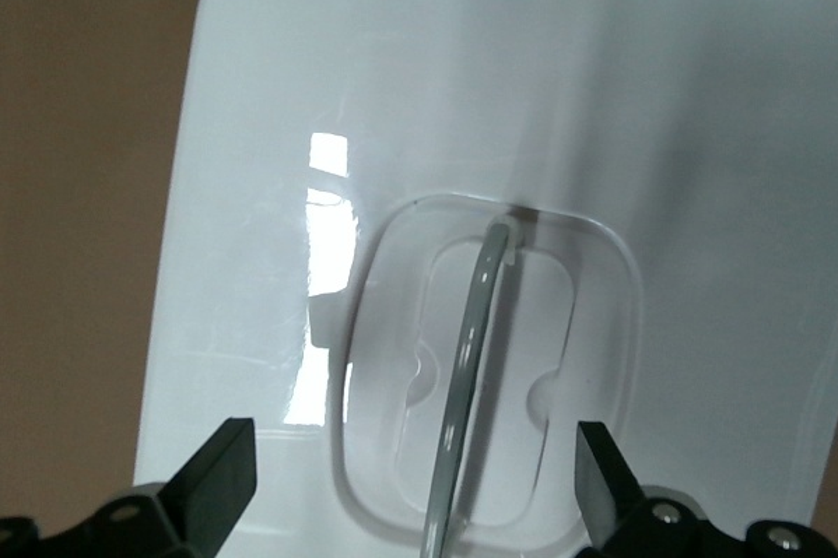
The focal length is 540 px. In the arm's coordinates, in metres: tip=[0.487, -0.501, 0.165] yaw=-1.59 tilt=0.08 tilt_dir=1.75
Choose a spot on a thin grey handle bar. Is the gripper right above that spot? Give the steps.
Thin grey handle bar: pixel (473, 348)
Going straight down, the gripper lands at: (432, 384)
Gap right in the picture ≈ 0.016 m
Gap up in the picture ≈ 0.014 m
Picture right, in the arm's axes = (cos(yaw), sin(yaw)) = (cos(-1.59), sin(-1.59)) = (-0.019, -1.000)
Picture up, in the arm's axes = (-sin(yaw), cos(yaw)) = (1.000, -0.019)
Move = gap right × picture right + gap up × picture up = 0.016 × (-0.019, -1.000) + 0.014 × (1.000, -0.019) = (0.014, -0.016) m
Goal = tip + move = (0.487, -0.501) + (0.014, -0.016) = (0.501, -0.517) m
Length of the move = √(0.014² + (-0.016)²) = 0.021 m
Lined up (within 0.02 m)? 0.021 ≥ 0.02, so no
